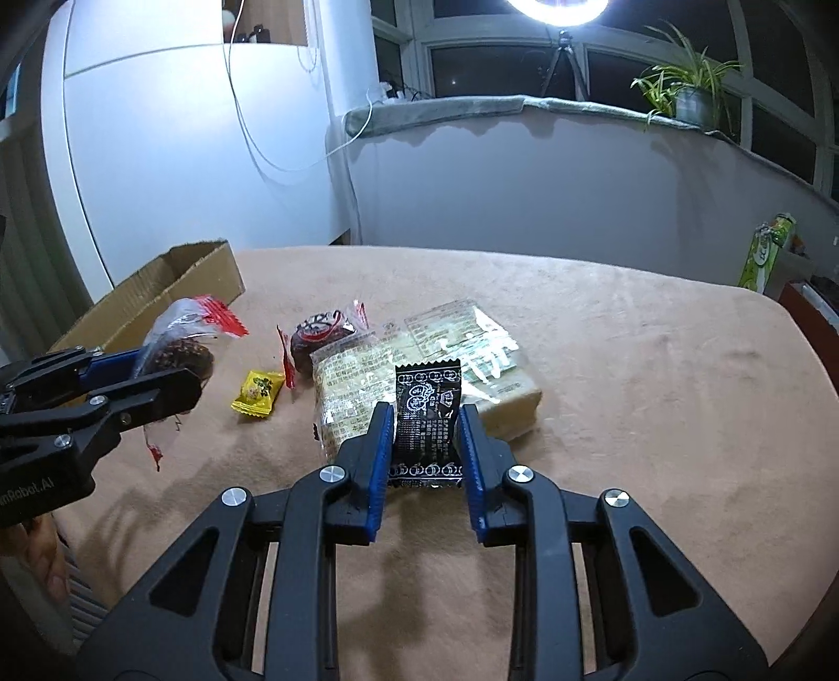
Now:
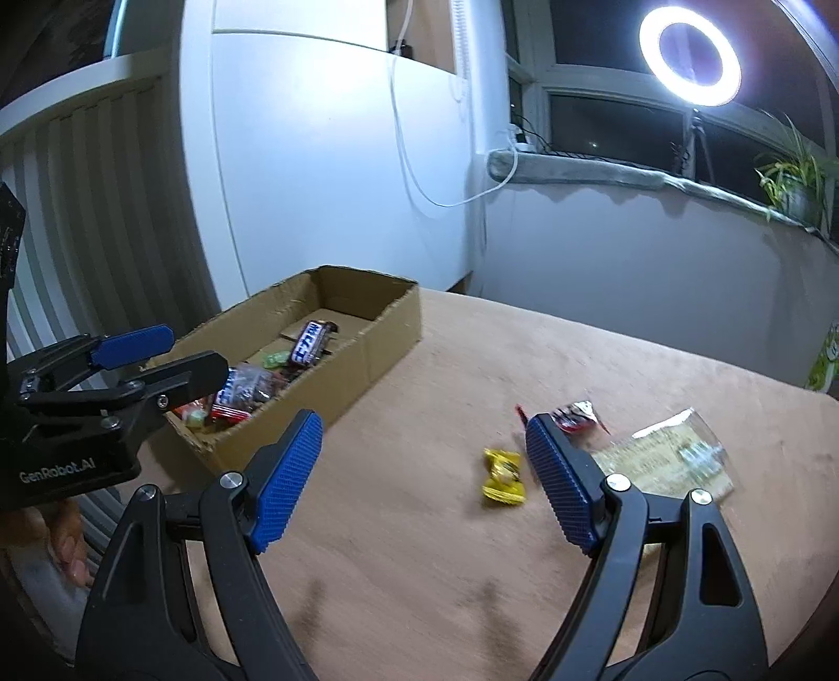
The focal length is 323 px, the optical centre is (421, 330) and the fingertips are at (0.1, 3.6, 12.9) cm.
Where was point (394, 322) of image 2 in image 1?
[203, 279]
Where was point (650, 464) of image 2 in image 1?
[378, 361]
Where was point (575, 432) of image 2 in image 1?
[316, 340]
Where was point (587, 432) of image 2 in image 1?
[333, 340]
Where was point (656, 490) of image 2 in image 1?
[375, 389]
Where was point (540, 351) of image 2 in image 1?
[341, 279]
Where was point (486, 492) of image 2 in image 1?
[236, 406]
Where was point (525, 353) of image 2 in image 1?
[326, 283]
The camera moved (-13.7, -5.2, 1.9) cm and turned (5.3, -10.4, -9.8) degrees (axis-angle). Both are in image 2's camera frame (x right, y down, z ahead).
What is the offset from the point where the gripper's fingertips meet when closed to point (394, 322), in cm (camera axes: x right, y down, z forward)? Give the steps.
In image 1: (203, 279)
Lens distortion: too large to triangulate
Depth by eye ≈ 29.1 cm
Right of the camera = (x - centre x) · depth / focal length = (394 - 421) · 29.1 / 323 = -2.4 cm
Down from the camera = (y - centre y) · depth / focal length = (322 - 330) · 29.1 / 323 = -0.7 cm
From the fingertips = (right, down, depth) - fingertips = (-2.4, -0.7, 29.1) - (0.1, 3.6, 12.9) = (-2.5, -4.3, 16.2) cm
Between the fingers? no
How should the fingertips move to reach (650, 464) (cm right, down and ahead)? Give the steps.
In image 1: (378, 361)
Lens distortion: too large to triangulate
Depth by eye ≈ 14.7 cm
Right of the camera ≈ 13.9 cm
Down from the camera ≈ 8.1 cm
From the fingertips = (right, down, depth) - fingertips = (13.9, 8.1, 14.7) - (0.1, 3.6, 12.9) = (13.8, 4.5, 1.8) cm
Between the fingers? no
